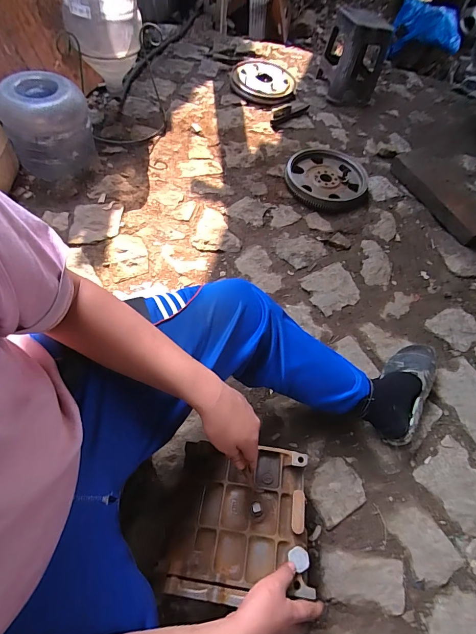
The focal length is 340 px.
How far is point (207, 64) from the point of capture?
1664 millimetres

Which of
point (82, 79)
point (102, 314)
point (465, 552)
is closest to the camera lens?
point (102, 314)

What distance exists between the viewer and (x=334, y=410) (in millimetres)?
757

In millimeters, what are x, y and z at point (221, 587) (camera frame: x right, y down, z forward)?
(-25, 420, 532)

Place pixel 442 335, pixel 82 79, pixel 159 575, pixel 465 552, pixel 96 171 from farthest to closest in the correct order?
pixel 82 79 > pixel 96 171 > pixel 442 335 > pixel 465 552 > pixel 159 575

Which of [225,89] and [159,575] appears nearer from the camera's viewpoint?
[159,575]

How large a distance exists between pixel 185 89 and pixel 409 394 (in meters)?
1.548

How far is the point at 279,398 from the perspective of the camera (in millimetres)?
901

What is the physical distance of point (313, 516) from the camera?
0.776m

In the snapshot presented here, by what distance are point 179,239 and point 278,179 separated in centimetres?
48.4

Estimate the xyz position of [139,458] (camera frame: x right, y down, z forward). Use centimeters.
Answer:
(-14.2, 20.4, 49.6)

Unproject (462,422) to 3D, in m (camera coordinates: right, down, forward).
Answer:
(0.590, 0.278, 0.899)

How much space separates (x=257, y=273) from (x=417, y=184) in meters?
0.742

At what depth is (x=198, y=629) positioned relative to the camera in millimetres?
421

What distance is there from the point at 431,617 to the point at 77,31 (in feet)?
5.727

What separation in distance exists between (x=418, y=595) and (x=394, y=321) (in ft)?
2.196

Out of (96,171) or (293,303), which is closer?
(293,303)

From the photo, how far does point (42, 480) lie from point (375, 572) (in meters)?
0.721

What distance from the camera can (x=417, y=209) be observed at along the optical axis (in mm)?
1300

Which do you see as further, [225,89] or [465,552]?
[225,89]

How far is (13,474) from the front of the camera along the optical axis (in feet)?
0.944

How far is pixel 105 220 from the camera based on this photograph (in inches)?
43.50

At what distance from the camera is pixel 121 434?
18.85 inches
